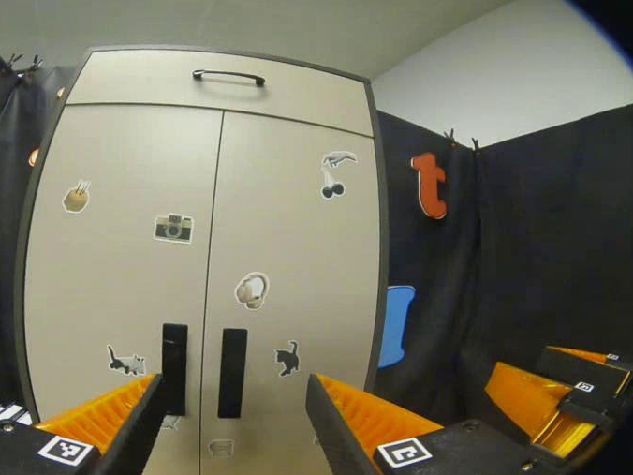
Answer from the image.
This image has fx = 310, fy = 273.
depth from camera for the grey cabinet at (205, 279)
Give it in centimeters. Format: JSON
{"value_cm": 32}
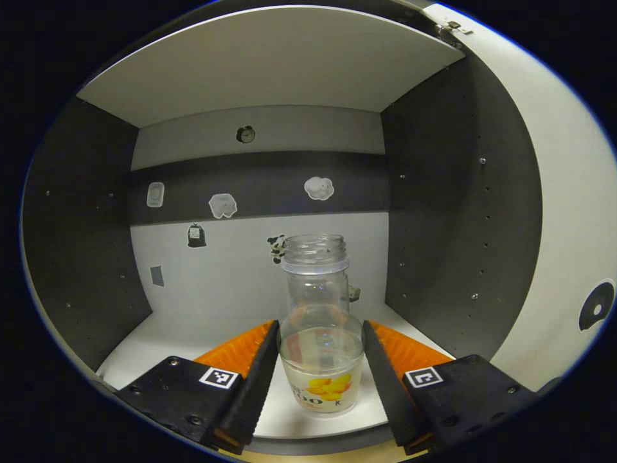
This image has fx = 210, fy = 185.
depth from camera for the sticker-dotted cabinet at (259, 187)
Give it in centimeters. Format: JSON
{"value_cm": 31}
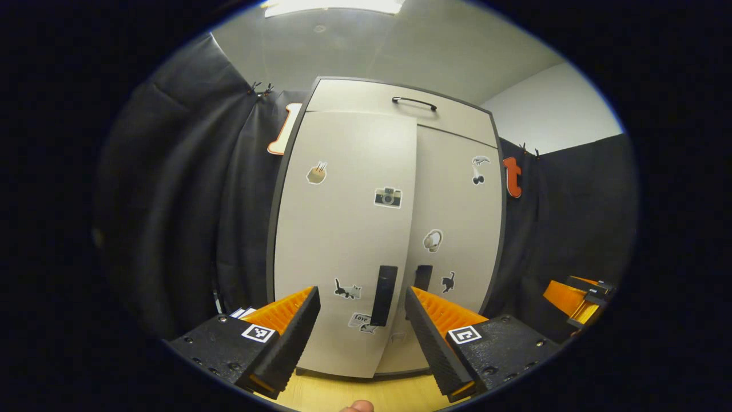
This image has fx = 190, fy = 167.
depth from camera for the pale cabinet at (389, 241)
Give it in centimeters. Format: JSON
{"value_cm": 32}
